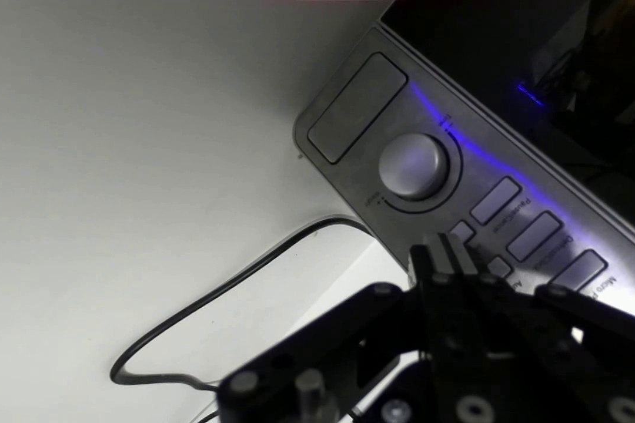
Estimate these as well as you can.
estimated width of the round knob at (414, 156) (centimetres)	3.1
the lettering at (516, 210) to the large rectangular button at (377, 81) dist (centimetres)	9.5
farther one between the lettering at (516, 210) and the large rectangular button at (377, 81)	large rectangular button
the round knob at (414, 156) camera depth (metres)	0.186
